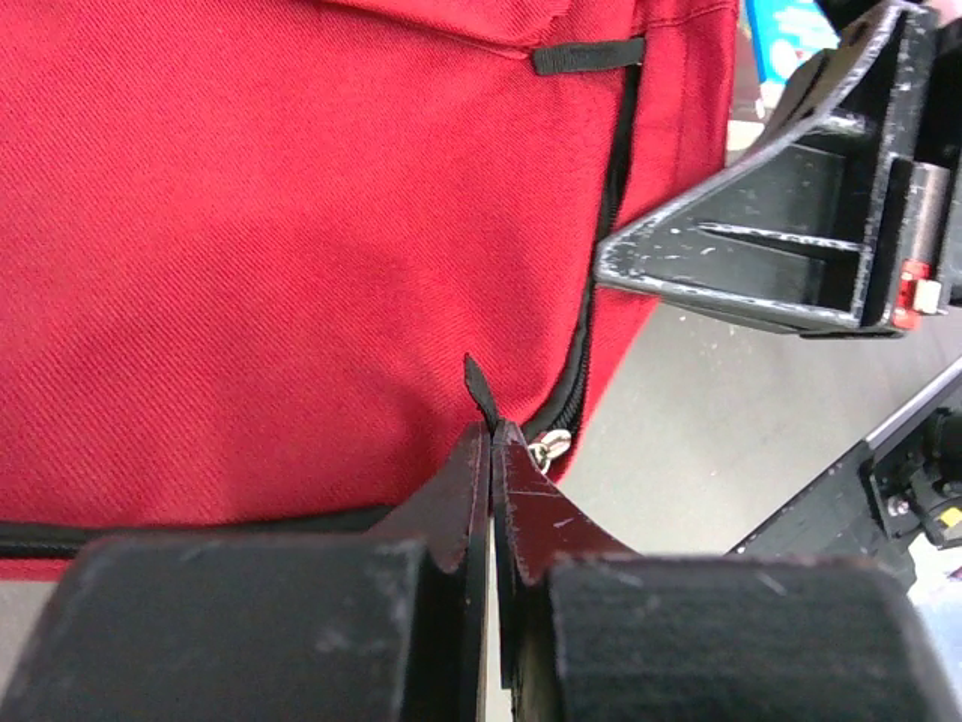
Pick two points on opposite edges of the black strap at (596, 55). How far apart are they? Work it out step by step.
Actual size: about 4.5 cm
Edges: (532, 61), (643, 52)
Size in pixels = sqrt((643 - 532)^2 + (61 - 52)^2) = 111 px
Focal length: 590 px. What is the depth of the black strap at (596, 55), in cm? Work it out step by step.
Depth = focal length * actual size / size in pixels = 590 * 4.5 / 111 = 23.9 cm
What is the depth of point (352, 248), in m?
0.194
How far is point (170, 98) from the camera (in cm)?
18.2
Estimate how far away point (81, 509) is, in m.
0.161
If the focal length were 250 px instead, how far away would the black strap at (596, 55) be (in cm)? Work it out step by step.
Depth = focal length * actual size / size in pixels = 250 * 4.5 / 111 = 10.1 cm
